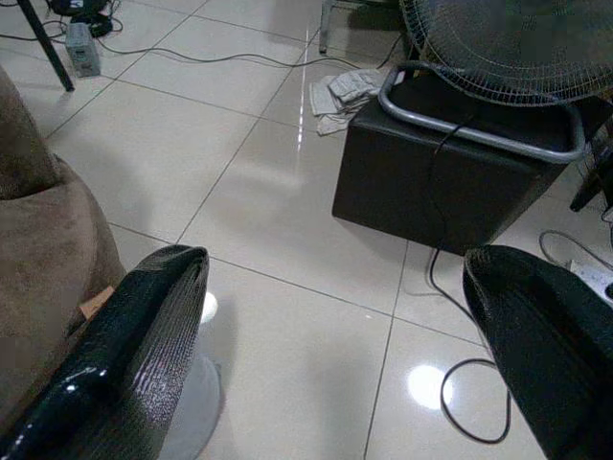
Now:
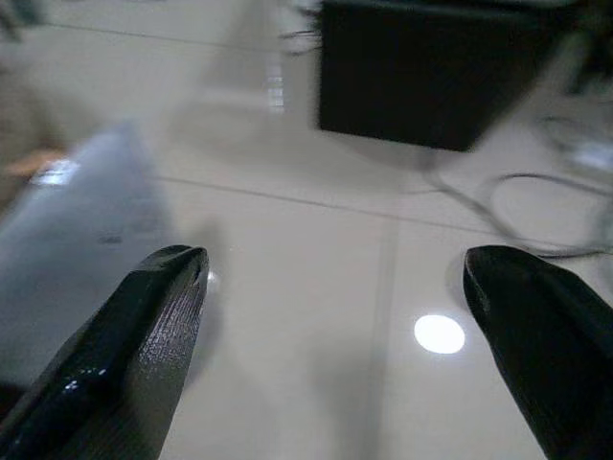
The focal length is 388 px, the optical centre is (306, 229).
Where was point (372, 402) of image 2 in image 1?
out of view
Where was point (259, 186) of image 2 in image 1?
[274, 268]
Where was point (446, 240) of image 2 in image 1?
[440, 346]
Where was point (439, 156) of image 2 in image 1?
[443, 259]
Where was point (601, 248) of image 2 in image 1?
hidden
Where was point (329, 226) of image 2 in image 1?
[334, 318]
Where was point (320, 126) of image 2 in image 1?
[332, 214]
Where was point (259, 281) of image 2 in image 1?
[263, 366]
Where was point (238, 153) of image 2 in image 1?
[258, 232]
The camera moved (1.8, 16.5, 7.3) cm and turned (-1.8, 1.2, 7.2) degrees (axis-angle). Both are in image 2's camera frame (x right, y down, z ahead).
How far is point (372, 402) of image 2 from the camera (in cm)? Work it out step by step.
Match in image 1: out of view, so can't triangulate
Depth ≈ 60.5 cm
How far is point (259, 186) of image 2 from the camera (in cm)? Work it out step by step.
Match in image 1: (274, 268)
Lens distortion: small
Without the rotation = (274, 268) rotated by (1.8, -1.2, -7.2) degrees = (270, 260)
Shift in y = 260 − 186 = 74 px
Pixels from centre = 260 − 229 = 31 px
Depth = (focal length × move down − pixels from centre × move ahead) ÷ shift = (388 × 16.5 − 31 × 7.3) ÷ 74 = (6402 − 226.3) ÷ 74 = 6175.7 ÷ 74 = 83.5 cm
